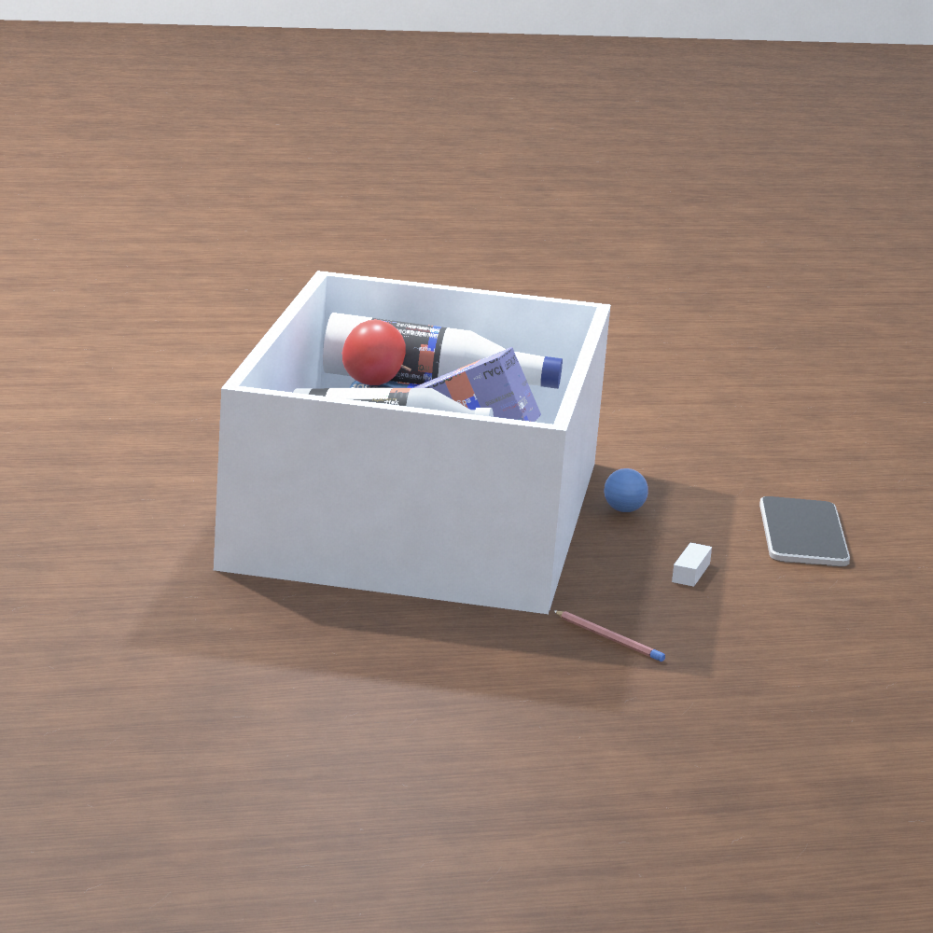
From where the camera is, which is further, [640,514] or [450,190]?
[450,190]

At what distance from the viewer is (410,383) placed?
7.737 ft

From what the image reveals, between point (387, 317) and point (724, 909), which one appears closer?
point (724, 909)

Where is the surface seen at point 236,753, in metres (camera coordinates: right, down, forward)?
(-0.173, 0.215, 1.811)

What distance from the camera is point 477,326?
7.982 feet

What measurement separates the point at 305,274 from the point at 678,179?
2.867 ft

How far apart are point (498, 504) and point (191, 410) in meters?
0.564

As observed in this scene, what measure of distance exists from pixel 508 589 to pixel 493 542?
4.5cm

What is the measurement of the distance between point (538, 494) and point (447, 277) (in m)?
1.066

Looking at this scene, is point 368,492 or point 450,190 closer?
point 368,492

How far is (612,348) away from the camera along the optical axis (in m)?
2.860

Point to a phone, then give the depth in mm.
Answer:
(803, 531), 2317 mm

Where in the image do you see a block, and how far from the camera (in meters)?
(691,564), 2.190 meters

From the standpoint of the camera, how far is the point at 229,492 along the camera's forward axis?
6.922 feet

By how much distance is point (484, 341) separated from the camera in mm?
2360

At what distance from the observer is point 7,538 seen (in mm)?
2169

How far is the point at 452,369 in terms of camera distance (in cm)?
234.7

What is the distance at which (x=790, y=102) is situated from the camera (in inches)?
172.34

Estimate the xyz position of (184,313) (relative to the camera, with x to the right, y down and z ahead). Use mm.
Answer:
(-335, -182, 2862)
